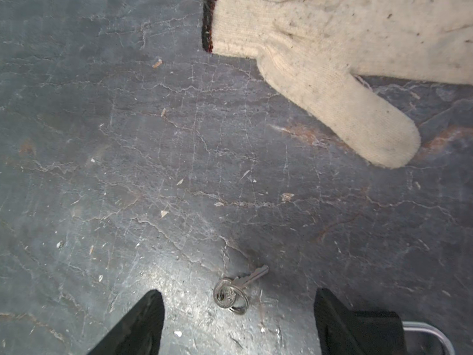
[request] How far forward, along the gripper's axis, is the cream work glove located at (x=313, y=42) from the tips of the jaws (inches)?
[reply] around 4.0 in
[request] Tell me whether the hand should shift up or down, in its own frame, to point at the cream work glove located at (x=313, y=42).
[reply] up
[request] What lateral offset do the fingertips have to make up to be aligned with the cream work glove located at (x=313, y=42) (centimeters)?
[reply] right 5.1 cm
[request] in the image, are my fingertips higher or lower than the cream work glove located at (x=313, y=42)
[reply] lower
